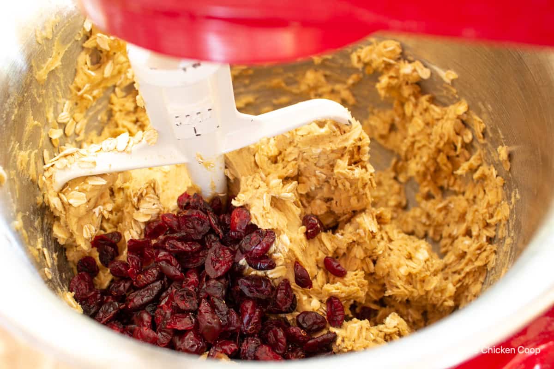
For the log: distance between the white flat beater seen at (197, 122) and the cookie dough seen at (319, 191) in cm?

8.1cm.

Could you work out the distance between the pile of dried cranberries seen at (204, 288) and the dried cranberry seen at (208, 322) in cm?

1.9cm.

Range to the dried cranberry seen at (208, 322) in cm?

31.5cm.

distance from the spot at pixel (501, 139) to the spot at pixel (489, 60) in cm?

3.4cm.

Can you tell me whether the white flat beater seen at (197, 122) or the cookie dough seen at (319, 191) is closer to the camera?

The white flat beater.

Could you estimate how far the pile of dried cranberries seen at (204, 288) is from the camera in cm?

33.0cm.

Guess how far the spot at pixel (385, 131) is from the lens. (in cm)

42.4cm.

